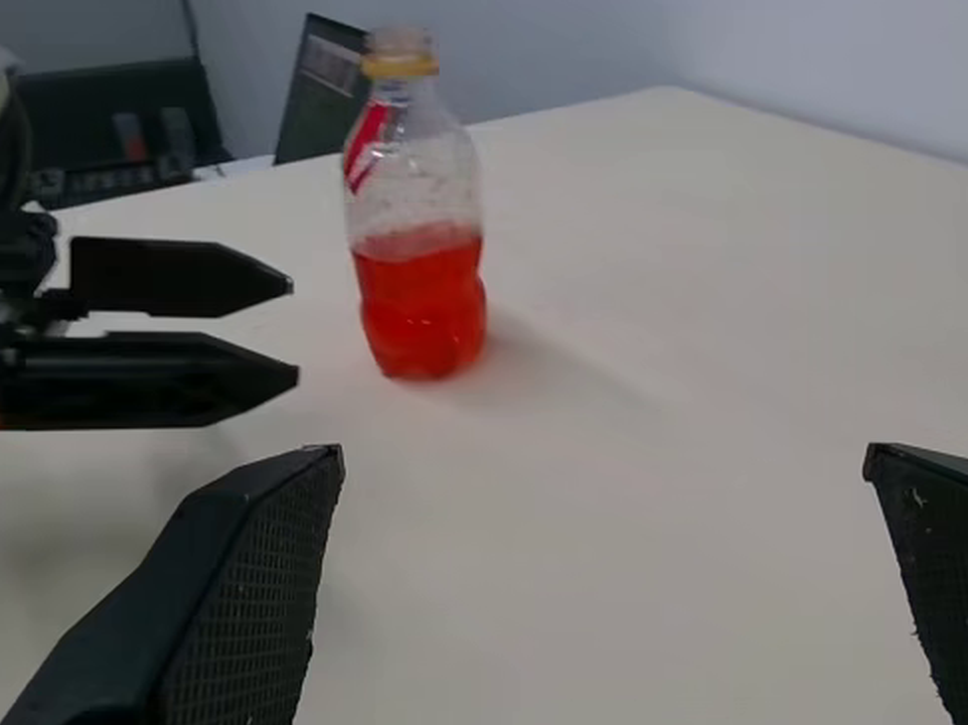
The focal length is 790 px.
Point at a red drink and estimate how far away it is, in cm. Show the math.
Position in the image: (422, 289)
Edges: (363, 310), (483, 293)
Size in the image = √((483 − 363)² + (310 − 293)²) = 121 px
True size ≈ 5.7 cm
Depth = focal length × true size / size in the image = 790 × 5.7 / 121 = 37.2 cm
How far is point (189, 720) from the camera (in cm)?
6.1
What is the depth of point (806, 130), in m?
0.709
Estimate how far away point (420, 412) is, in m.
0.363
